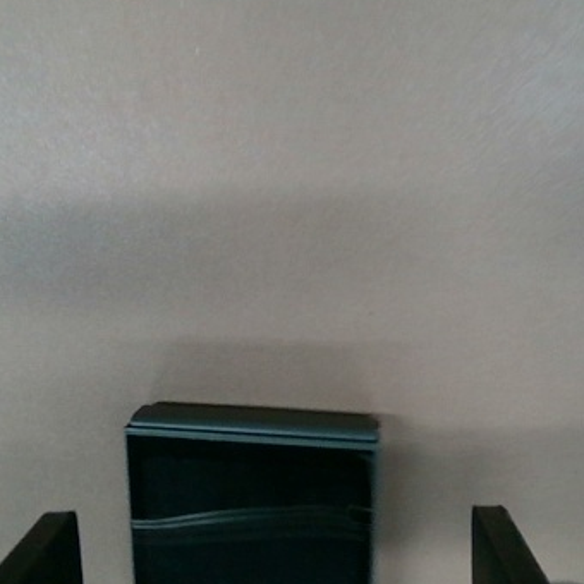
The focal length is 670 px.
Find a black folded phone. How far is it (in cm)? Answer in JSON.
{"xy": [253, 543], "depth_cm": 19.0}
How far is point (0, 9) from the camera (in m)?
0.188
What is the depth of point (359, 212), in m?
0.185
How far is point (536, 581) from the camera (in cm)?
11.6
